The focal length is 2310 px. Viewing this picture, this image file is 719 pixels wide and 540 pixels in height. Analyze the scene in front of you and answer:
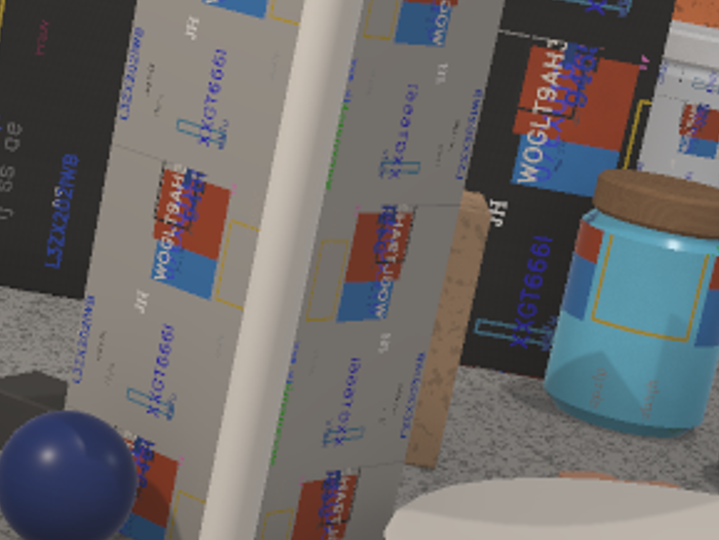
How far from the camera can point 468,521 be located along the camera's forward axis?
2.274 ft

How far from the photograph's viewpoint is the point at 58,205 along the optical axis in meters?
0.94

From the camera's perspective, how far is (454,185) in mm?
674

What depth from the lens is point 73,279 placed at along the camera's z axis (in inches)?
37.35

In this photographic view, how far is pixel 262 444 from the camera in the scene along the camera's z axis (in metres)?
0.44

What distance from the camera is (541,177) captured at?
962mm

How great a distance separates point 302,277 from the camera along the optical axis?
1.422ft

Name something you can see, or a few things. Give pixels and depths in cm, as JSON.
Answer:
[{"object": "jar", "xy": [648, 304], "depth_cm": 90.2}, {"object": "ball", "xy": [65, 481], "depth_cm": 61.7}, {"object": "box", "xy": [217, 185], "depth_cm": 63.9}]

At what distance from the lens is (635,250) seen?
90.0 cm
